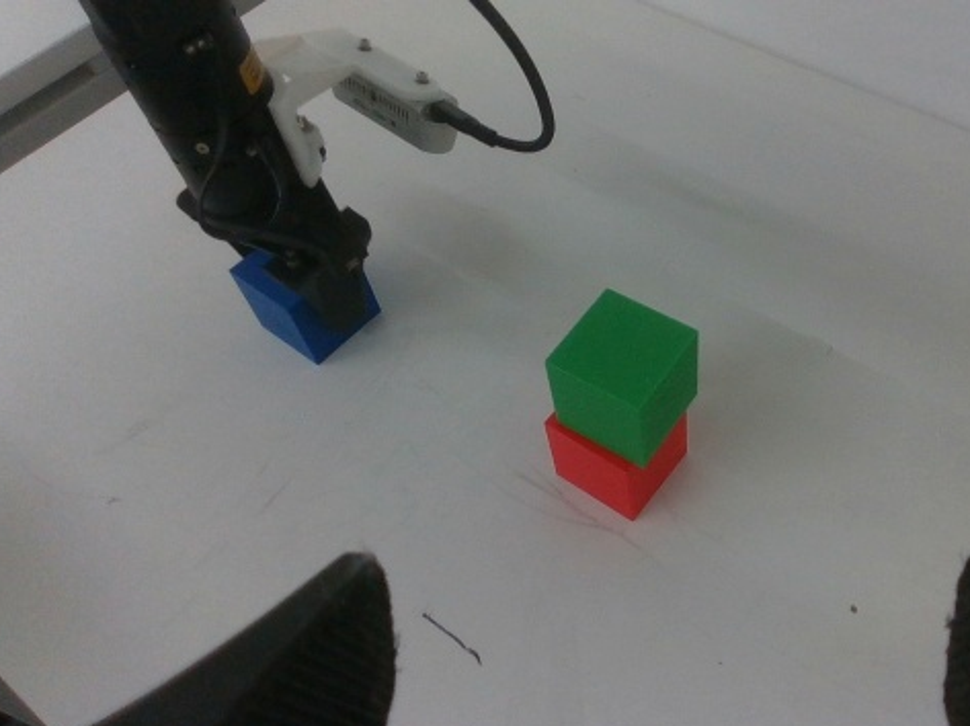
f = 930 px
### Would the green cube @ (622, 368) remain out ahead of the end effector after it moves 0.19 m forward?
Yes

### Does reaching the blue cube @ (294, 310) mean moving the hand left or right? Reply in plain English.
Hmm, left.

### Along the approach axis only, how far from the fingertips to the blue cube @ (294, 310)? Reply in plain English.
0.39 m along the approach axis.

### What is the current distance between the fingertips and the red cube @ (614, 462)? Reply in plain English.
I estimate 0.33 m.

